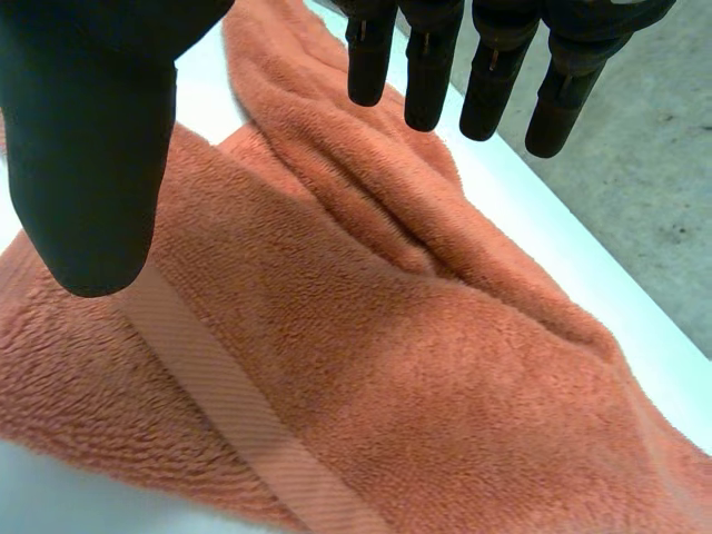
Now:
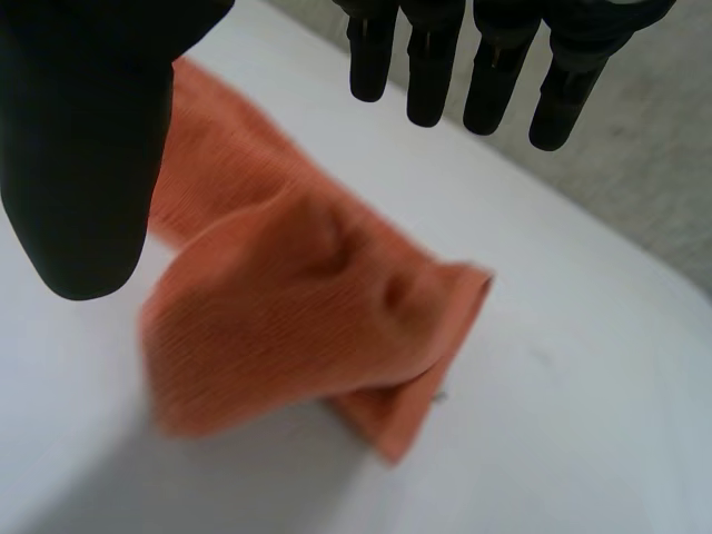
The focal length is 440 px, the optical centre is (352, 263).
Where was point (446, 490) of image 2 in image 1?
out of view
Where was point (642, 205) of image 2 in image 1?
out of view
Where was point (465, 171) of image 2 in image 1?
[646, 344]
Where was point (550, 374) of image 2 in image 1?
out of view
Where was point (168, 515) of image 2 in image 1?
out of view
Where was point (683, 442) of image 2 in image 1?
out of view
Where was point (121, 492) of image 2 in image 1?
out of view
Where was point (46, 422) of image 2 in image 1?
out of view
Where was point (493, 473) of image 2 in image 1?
out of view
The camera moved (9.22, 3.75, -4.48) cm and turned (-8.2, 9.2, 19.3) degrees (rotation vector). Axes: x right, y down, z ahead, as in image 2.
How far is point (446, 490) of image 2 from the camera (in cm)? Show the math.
Match in image 1: out of view, so can't triangulate
Estimated depth ≈ 20.7 cm
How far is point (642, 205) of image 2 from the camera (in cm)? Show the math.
Match in image 1: out of view, so can't triangulate
Estimated depth ≈ 59.0 cm
